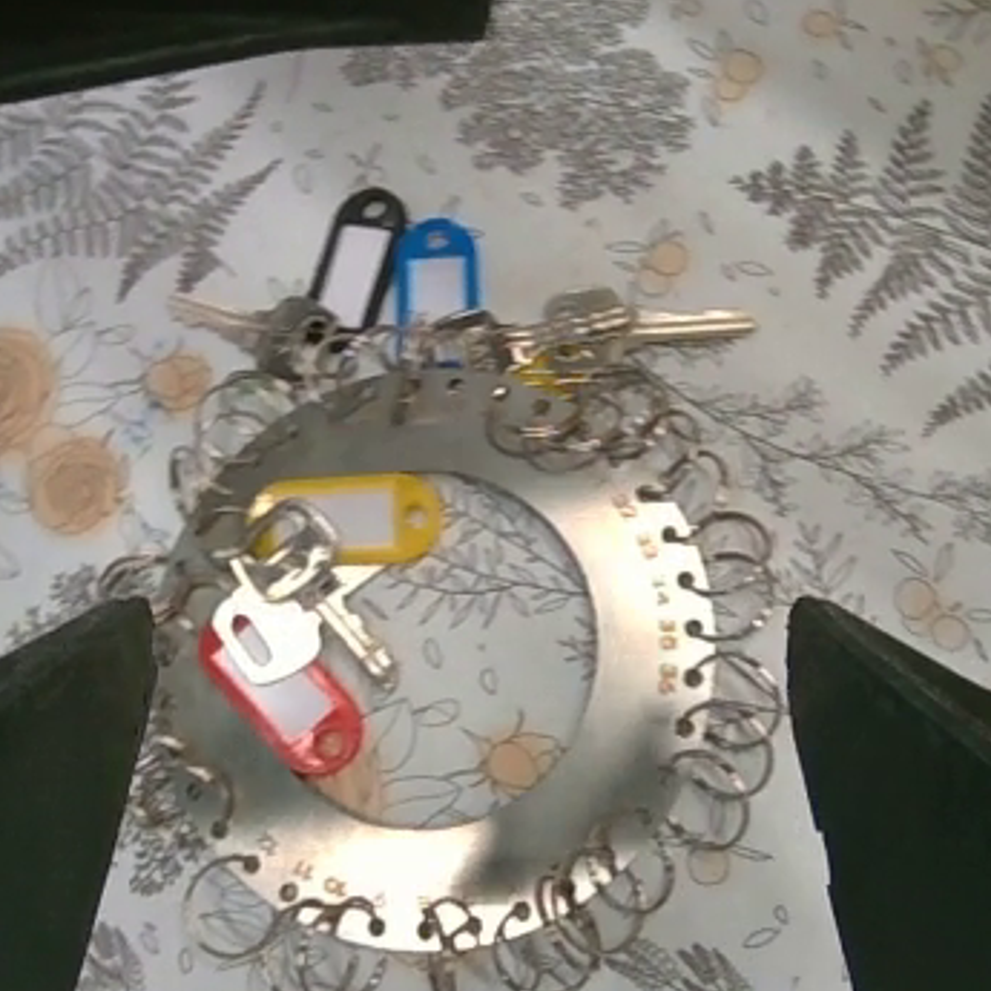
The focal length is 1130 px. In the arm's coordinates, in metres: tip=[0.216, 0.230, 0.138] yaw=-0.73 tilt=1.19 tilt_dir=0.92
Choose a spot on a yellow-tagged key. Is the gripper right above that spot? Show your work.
Yellow-tagged key: pixel (389, 515)
Going straight down, the gripper lands at: (571, 726)
Offset right in the image: about -0.045 m
Offset up in the image: about 0.053 m
Image right, in the arm's axes = (cos(yaw), sin(yaw)) = (cos(-0.73), sin(-0.73)) = (0.745, -0.667)
Image up, in the arm's axes = (-sin(yaw), cos(yaw)) = (0.667, 0.745)
Move = offset right * image right + offset up * image up = -0.045 * (0.745, -0.667) + 0.053 * (0.667, 0.745) = (0.002, 0.070) m
Target = tip + move = (0.216, 0.230) + (0.002, 0.070) = (0.218, 0.300) m
Length of the move = sqrt(0.002^2 + 0.070^2) = 0.070 m
Lined up (within 0.02 m)? 0.070 >= 0.02, so no
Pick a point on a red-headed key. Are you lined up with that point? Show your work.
Red-headed key: pixel (305, 713)
Going straight down, the gripper lands at: (571, 726)
Offset right in the image: about -0.064 m
Offset up in the image: about 0.003 m
Image right, in the arm's axes = (cos(yaw), sin(yaw)) = (cos(-0.73), sin(-0.73)) = (0.745, -0.667)
Image up, in the arm's axes = (-sin(yaw), cos(yaw)) = (0.667, 0.745)
Move = offset right * image right + offset up * image up = -0.064 * (0.745, -0.667) + 0.003 * (0.667, 0.745) = (-0.046, 0.045) m
Target = tip + move = (0.216, 0.230) + (-0.046, 0.045) = (0.170, 0.275) m
Length of the move = sqrt((-0.046)^2 + 0.045^2) = 0.064 m
Lined up (within 0.02 m)? 0.064 >= 0.02, so no
